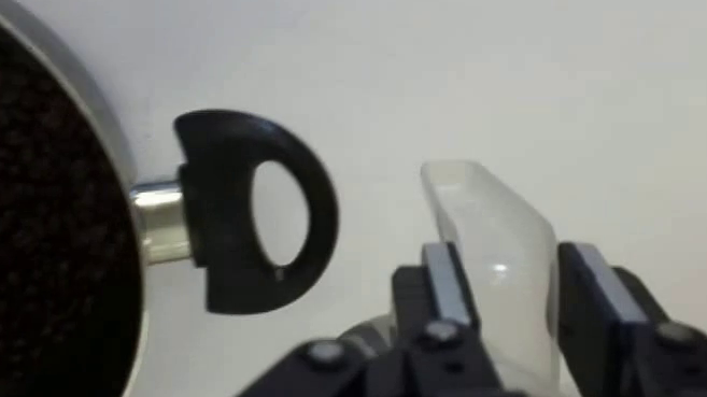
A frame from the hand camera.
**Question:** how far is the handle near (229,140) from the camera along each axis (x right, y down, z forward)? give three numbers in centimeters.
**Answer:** -4.7, -2.5, 28.5

